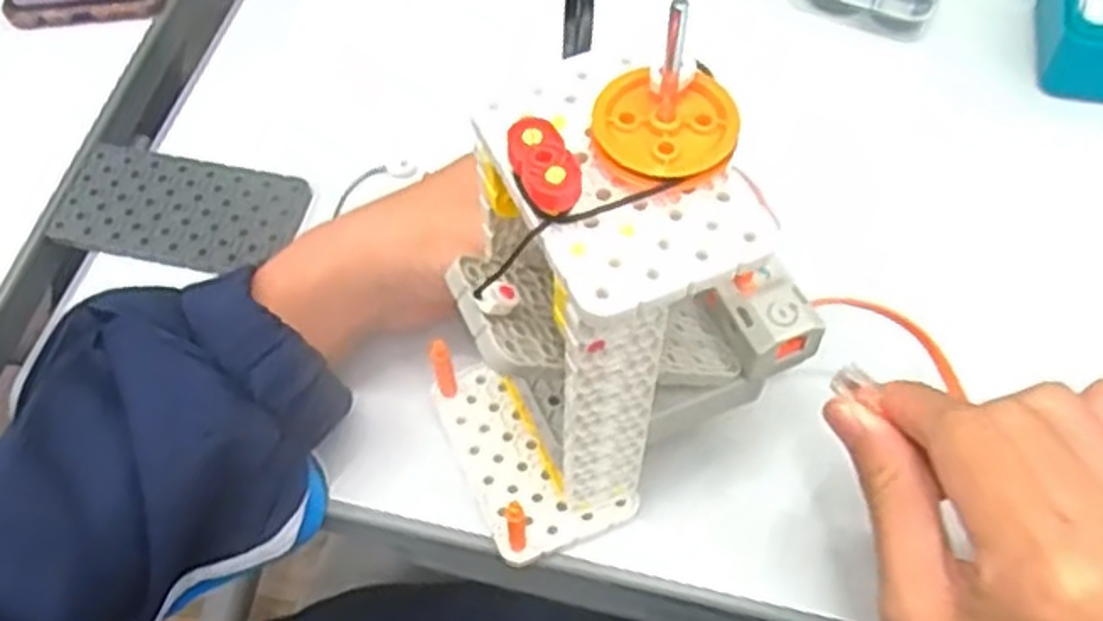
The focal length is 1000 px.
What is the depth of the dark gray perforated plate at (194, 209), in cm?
41.4
